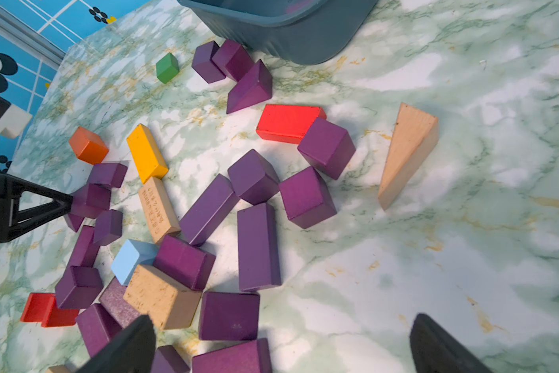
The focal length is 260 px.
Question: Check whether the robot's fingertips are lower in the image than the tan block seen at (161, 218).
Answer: Yes

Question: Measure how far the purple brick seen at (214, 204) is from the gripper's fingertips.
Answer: 0.157 metres

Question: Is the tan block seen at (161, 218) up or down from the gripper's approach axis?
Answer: Down

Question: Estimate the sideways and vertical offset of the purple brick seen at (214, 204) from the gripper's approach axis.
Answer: Left: 0.056 metres and down: 0.038 metres

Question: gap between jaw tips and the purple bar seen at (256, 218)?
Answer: 0.120 metres

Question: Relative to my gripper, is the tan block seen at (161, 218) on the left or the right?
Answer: Left

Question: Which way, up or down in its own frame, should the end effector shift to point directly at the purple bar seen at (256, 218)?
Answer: Down

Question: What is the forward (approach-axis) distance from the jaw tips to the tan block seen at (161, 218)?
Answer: 0.154 metres

